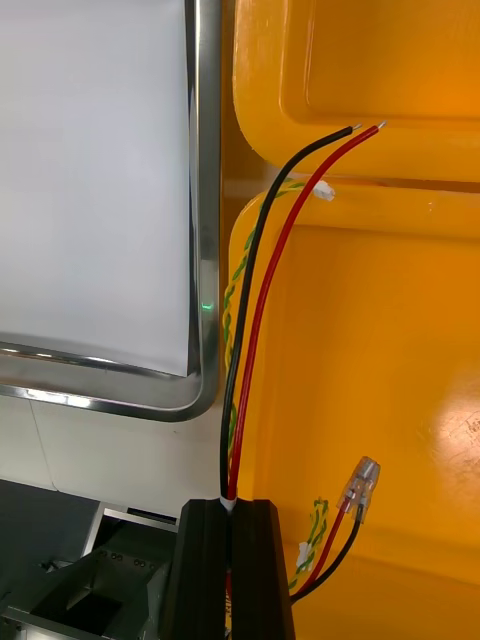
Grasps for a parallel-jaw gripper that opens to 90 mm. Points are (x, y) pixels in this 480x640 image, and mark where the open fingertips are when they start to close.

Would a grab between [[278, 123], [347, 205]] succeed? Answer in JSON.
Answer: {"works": true}

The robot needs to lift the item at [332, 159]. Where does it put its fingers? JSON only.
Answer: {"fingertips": [[272, 124], [352, 198]]}

